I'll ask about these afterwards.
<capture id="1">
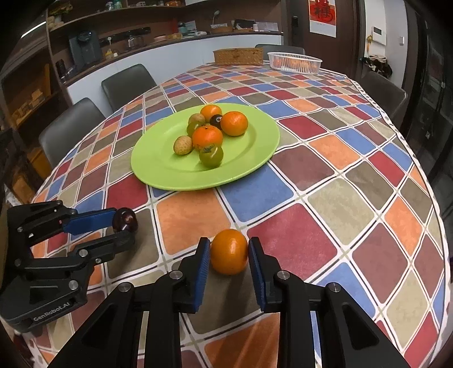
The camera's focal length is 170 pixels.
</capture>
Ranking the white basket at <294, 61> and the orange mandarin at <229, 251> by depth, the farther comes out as the white basket.
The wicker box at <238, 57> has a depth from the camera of 68 centimeters.
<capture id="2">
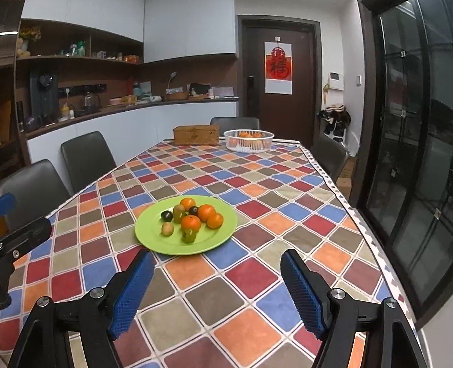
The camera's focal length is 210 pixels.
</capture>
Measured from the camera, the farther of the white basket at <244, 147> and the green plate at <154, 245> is the white basket.
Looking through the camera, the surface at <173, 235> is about 40 centimeters away.
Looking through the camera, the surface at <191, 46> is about 176 centimeters away.
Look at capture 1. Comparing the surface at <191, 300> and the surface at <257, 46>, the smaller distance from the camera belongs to the surface at <191, 300>.
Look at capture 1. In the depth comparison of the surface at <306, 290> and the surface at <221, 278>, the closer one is the surface at <306, 290>.
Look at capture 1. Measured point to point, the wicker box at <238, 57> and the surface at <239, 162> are 82 centimeters apart.
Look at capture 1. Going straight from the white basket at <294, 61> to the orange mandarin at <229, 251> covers 78 centimeters.
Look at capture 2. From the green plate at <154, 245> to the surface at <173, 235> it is 6 centimeters.
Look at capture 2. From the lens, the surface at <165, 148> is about 109 centimeters away.
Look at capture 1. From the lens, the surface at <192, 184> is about 18 centimeters away.
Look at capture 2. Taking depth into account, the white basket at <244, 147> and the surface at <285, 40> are 200 centimeters apart.
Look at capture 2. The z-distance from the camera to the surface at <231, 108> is 203 centimeters.
